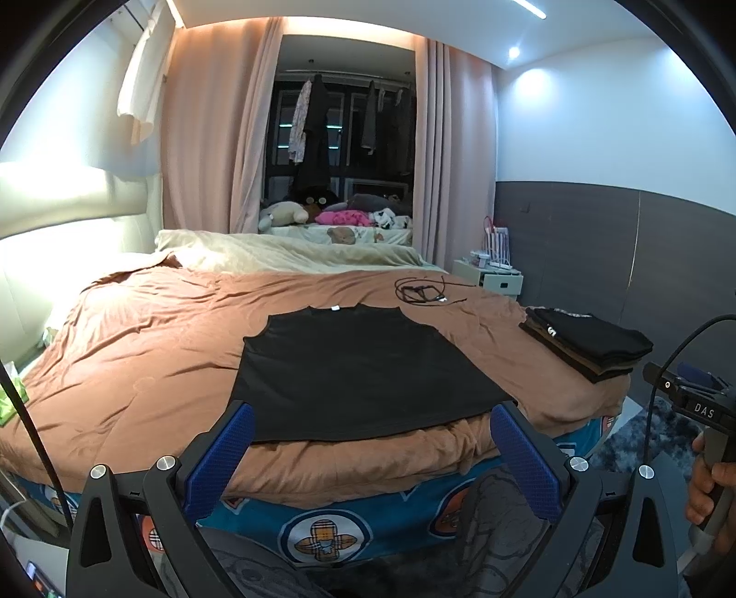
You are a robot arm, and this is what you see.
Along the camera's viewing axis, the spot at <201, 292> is 0.91 m out.
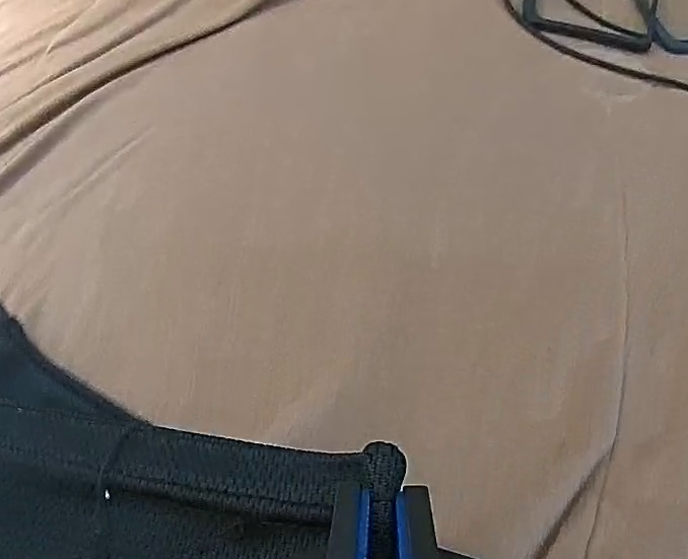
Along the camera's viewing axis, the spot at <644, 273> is 0.24 m out.
